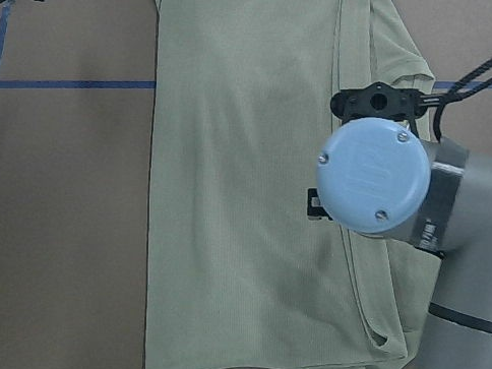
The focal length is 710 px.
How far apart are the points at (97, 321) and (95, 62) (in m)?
0.329
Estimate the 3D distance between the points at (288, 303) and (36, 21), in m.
0.501
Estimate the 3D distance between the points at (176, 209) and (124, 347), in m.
0.163
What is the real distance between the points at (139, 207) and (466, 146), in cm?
39.9
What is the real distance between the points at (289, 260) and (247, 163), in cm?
13.0
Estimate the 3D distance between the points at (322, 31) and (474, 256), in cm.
51.0
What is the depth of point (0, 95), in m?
0.890
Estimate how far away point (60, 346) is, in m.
0.784
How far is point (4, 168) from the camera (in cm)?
85.6
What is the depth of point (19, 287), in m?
0.805
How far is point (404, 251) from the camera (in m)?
0.815
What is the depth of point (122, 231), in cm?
82.7
